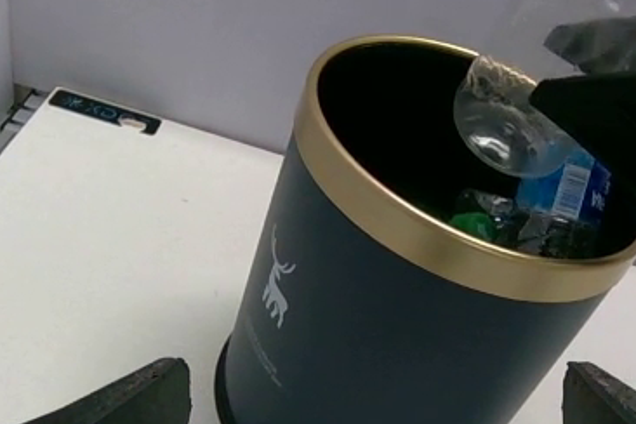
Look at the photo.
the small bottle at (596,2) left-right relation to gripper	right
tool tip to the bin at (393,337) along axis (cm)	14
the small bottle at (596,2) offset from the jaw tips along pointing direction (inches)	8
